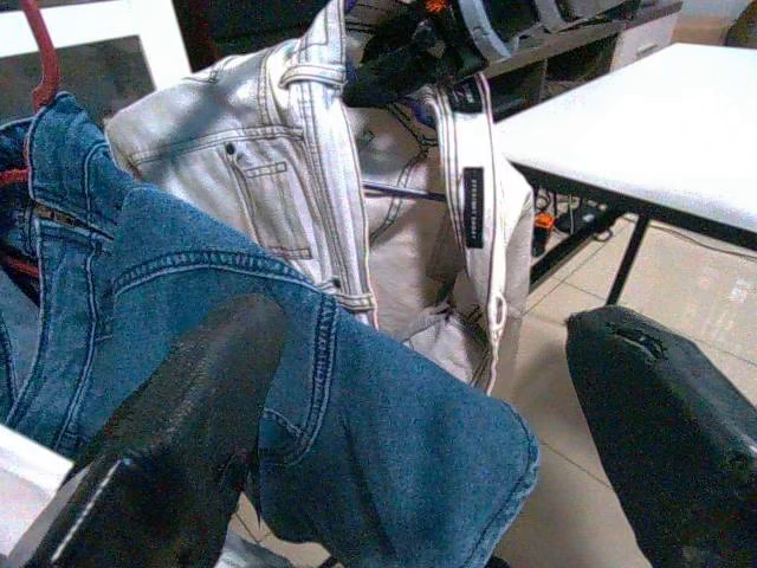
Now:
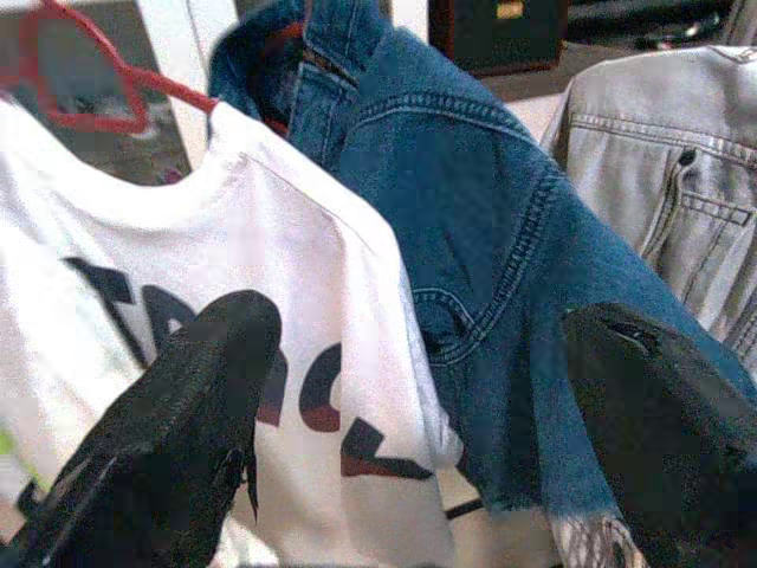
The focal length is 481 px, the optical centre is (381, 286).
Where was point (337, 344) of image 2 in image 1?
hidden
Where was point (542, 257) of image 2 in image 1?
[340, 376]
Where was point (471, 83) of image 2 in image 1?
[230, 235]
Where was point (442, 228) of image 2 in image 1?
hidden
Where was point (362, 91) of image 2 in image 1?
[120, 252]
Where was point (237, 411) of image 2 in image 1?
on the gripper
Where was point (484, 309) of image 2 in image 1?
[306, 420]
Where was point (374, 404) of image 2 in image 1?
hidden
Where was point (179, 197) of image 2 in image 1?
out of view
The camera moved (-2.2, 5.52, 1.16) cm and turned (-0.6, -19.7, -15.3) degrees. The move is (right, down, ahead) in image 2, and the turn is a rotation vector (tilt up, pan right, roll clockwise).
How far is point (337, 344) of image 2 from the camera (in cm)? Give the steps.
In image 1: hidden, so can't triangulate
Depth ~ 25.2 cm
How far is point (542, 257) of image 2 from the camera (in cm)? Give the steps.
In image 1: (340, 376)
Lens distortion: small
Without the rotation = (340, 376) rotated by (0.6, 19.7, 15.3) degrees = (484, 381)
Disparity in y = 381 - 257 = 124 px
Pixels from centre = 381 - 286 = 95 px
Depth = (focal length * move down - pixels from centre * move ahead) / disparity = (481 * 5.52 - 95 * 1.16) / 124 = (2655.12 - 110.2) / 124 = 2544.92 / 124 = 20.5 cm
